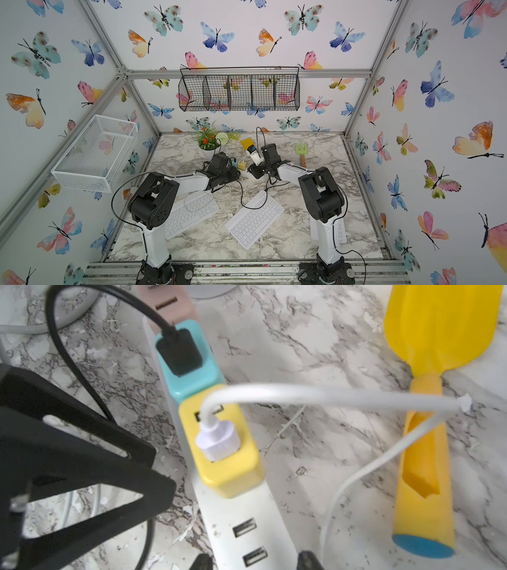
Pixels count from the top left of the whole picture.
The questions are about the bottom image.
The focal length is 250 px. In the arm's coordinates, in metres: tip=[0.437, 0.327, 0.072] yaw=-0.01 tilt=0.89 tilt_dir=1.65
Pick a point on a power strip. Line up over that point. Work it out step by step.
Power strip: pixel (271, 525)
Where the gripper would land: (257, 563)
Offset right in the image ≈ 0.008 m
Offset up in the image ≈ 0.017 m
Image right, in the arm's axes = (cos(yaw), sin(yaw)) = (cos(-0.01), sin(-0.01)) = (1.000, -0.010)
Image up, in the arm's axes = (-sin(yaw), cos(yaw)) = (0.010, 1.000)
Move = offset right × image right + offset up × image up = 0.008 × (1.000, -0.010) + 0.017 × (0.010, 1.000) = (0.008, 0.017) m
Goal = tip + move = (0.437, 0.327) + (0.008, 0.017) = (0.445, 0.344) m
Distance to move = √(0.008² + 0.017²) = 0.019 m
Lined up before moving (within 0.02 m)? 0.019 < 0.02, so yes
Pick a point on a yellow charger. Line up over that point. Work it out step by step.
Yellow charger: pixel (228, 470)
Where the gripper would land: (257, 563)
Offset right in the image ≈ -0.007 m
Offset up in the image ≈ 0.032 m
Image right, in the arm's axes = (cos(yaw), sin(yaw)) = (cos(-0.01), sin(-0.01)) = (1.000, -0.010)
Image up, in the arm's axes = (-sin(yaw), cos(yaw)) = (0.010, 1.000)
Move = offset right × image right + offset up × image up = -0.007 × (1.000, -0.010) + 0.032 × (0.010, 1.000) = (-0.007, 0.032) m
Goal = tip + move = (0.437, 0.327) + (-0.007, 0.032) = (0.430, 0.359) m
Distance to move = √((-0.007)² + 0.032²) = 0.033 m
Lined up before moving (within 0.02 m)? 0.033 ≥ 0.02, so no
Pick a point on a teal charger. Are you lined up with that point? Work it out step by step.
Teal charger: pixel (175, 386)
Where the gripper would land: (257, 563)
Offset right in the image ≈ -0.034 m
Offset up in the image ≈ 0.070 m
Image right, in the arm's axes = (cos(yaw), sin(yaw)) = (cos(-0.01), sin(-0.01)) = (1.000, -0.010)
Image up, in the arm's axes = (-sin(yaw), cos(yaw)) = (0.010, 1.000)
Move = offset right × image right + offset up × image up = -0.034 × (1.000, -0.010) + 0.070 × (0.010, 1.000) = (-0.033, 0.070) m
Goal = tip + move = (0.437, 0.327) + (-0.033, 0.070) = (0.404, 0.397) m
Distance to move = √((-0.033)² + 0.070²) = 0.077 m
Lined up (within 0.02 m)? 0.077 ≥ 0.02, so no
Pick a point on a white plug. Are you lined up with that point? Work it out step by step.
White plug: pixel (218, 440)
Where the gripper would land: (257, 563)
Offset right in the image ≈ -0.008 m
Offset up in the image ≈ 0.038 m
Image right, in the arm's axes = (cos(yaw), sin(yaw)) = (cos(-0.01), sin(-0.01)) = (1.000, -0.010)
Image up, in the arm's axes = (-sin(yaw), cos(yaw)) = (0.010, 1.000)
Move = offset right × image right + offset up × image up = -0.008 × (1.000, -0.010) + 0.038 × (0.010, 1.000) = (-0.008, 0.038) m
Goal = tip + move = (0.437, 0.327) + (-0.008, 0.038) = (0.429, 0.365) m
Distance to move = √((-0.008)² + 0.038²) = 0.039 m
Lined up (within 0.02 m)? 0.039 ≥ 0.02, so no
